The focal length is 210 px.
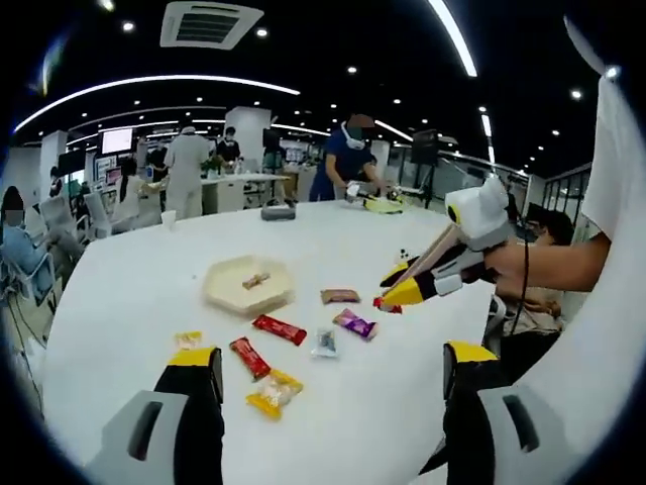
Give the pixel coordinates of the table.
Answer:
(131,293)

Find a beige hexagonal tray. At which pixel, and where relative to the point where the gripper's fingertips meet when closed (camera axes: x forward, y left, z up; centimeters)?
(217, 295), offset (28.9, 23.9, -5.2)

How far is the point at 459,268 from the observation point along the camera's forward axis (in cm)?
20.6

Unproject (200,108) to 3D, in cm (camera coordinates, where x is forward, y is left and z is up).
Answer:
(418.3, 355.8, 387.2)

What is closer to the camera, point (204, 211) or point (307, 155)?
point (204, 211)

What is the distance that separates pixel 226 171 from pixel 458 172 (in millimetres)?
5856

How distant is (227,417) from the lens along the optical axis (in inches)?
7.36

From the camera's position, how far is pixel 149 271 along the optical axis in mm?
449

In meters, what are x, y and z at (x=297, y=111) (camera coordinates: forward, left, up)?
(5.276, 0.916, 3.981)

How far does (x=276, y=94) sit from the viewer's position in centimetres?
427.7

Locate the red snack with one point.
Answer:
(387, 304)

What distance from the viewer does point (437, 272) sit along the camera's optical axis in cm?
22.5

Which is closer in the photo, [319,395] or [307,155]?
[319,395]

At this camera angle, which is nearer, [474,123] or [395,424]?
[395,424]

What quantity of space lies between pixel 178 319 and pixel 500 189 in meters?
0.55

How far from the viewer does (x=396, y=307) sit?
0.26 m

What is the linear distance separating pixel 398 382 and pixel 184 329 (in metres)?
0.38

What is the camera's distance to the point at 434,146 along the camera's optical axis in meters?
1.64

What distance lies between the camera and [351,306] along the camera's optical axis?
45.2 centimetres

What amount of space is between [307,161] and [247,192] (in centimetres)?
267.0
